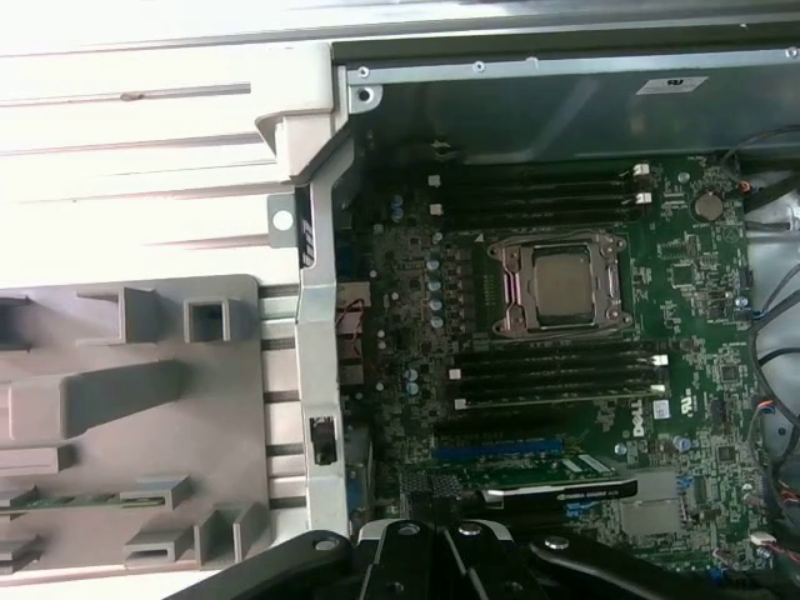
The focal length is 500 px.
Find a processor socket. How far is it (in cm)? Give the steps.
Pixel: (561, 280)
Edges: (503, 290), (619, 281)
Size in pixels = √((619 - 503)² + (290 - 281)²) = 116 px
Actual size ≈ 8.5 cm
Depth = focal length × actual size / size in pixels = 500 × 8.5 / 116 = 36.6 cm
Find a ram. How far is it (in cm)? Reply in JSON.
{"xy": [80, 499], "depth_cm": 35.0}
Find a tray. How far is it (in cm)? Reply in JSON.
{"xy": [114, 400], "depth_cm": 27.1}
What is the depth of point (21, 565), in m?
0.342
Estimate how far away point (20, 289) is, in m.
0.364
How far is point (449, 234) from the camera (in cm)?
35.9
